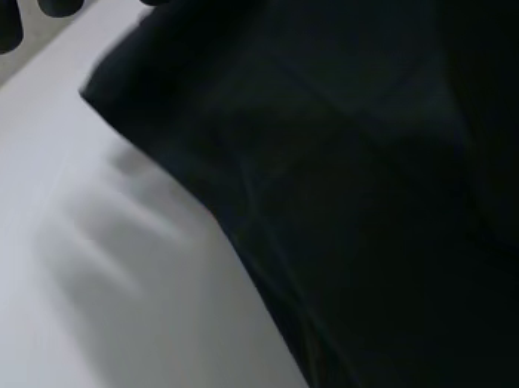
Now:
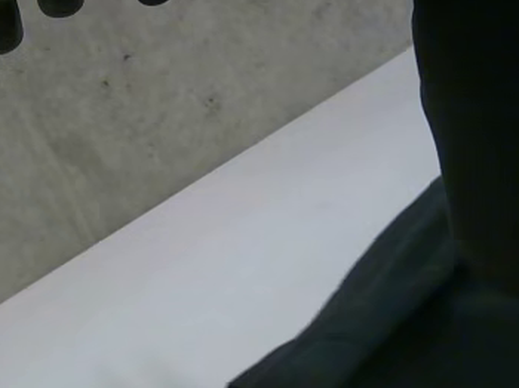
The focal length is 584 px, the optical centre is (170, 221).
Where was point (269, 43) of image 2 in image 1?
out of view
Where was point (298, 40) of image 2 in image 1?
out of view
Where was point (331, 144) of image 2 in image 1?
out of view
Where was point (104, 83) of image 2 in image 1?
out of view
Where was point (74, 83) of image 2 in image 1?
out of view
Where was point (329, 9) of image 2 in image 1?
out of view
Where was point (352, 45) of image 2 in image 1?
out of view
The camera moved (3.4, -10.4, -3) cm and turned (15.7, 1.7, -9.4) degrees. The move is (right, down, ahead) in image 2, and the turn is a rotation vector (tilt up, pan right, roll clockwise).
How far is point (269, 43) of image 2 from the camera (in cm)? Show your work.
Match in image 1: out of view, so can't triangulate
Estimated depth ≈ 73.5 cm
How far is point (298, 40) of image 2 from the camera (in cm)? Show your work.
Match in image 1: out of view, so can't triangulate
Estimated depth ≈ 75.5 cm
